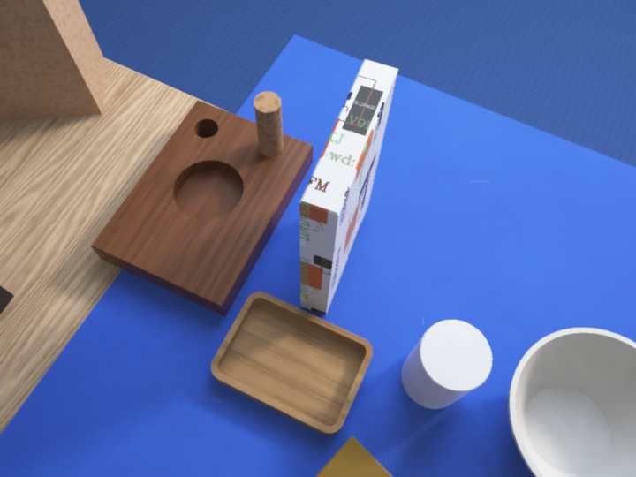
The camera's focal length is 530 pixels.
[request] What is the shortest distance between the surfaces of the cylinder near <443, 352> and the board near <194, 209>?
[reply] ~10 cm
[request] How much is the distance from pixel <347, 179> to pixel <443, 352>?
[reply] ~10 cm
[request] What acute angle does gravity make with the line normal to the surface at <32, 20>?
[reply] ~90 deg
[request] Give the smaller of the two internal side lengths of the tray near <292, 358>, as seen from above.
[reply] ~4 cm
